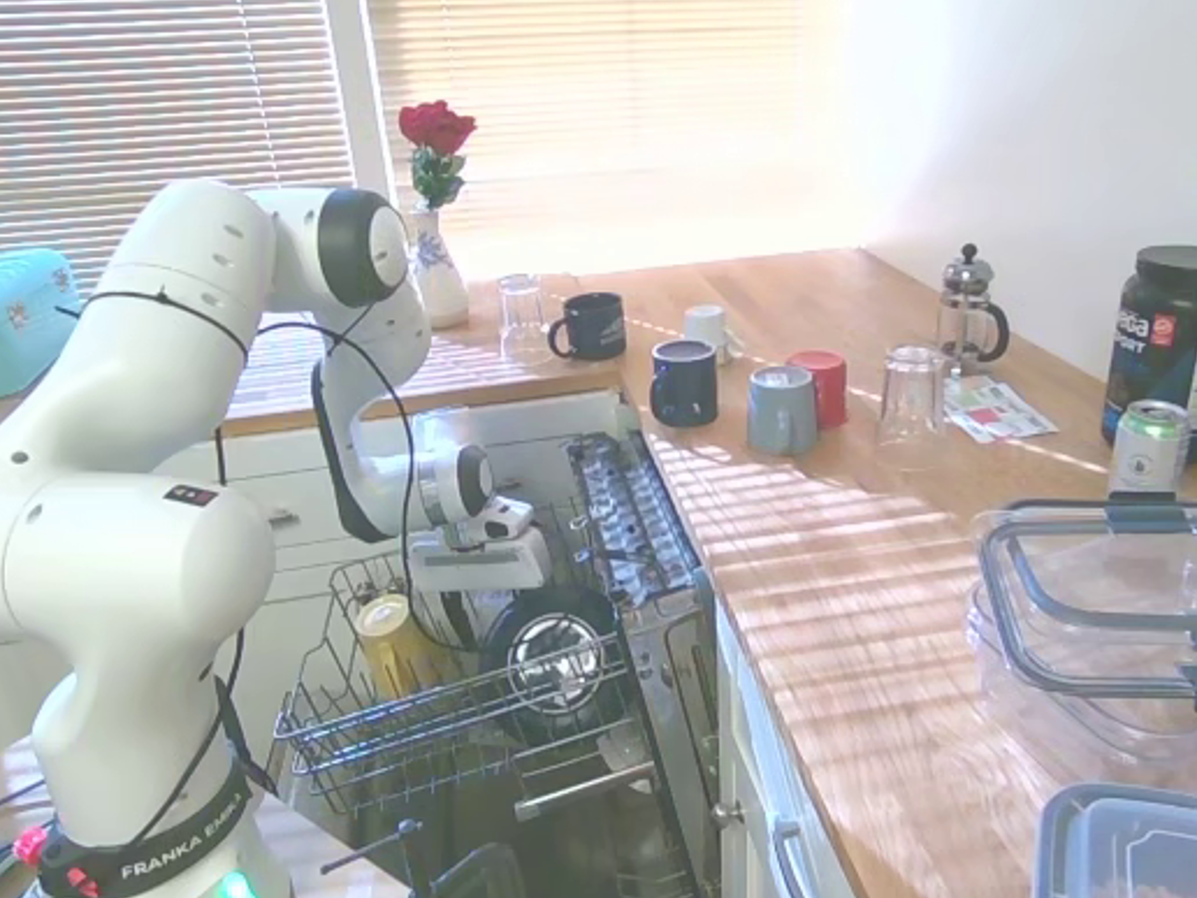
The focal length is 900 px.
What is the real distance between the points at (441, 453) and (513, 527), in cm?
15.2
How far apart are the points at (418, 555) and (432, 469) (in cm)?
21.8
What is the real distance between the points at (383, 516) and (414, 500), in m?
0.040
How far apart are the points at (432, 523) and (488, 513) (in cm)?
10.3
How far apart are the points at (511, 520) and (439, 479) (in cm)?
13.9
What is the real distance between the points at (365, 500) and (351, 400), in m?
0.151
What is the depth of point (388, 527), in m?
1.072
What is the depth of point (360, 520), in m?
1.058
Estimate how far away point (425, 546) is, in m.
1.223
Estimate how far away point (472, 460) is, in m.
1.086
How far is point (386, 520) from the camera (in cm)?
106.5
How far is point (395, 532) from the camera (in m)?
1.084
